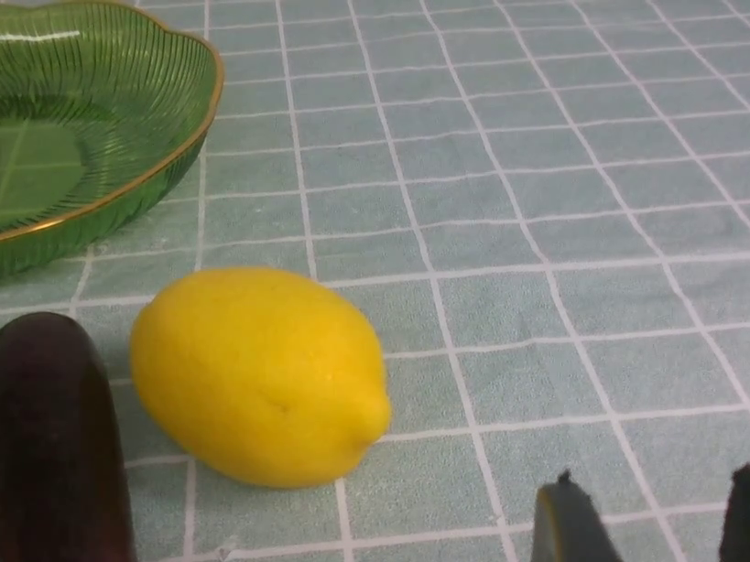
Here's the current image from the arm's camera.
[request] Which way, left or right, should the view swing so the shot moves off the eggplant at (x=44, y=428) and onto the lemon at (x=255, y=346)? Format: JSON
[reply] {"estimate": "right"}
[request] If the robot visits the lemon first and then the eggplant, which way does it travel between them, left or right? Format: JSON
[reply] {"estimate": "left"}
